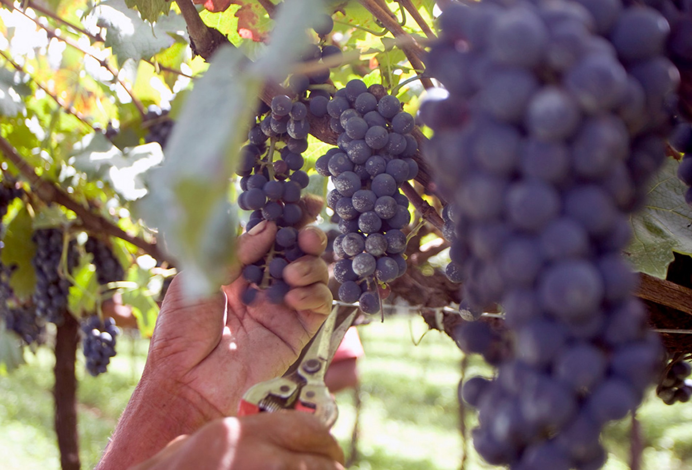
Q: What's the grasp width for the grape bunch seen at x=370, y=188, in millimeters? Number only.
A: 58
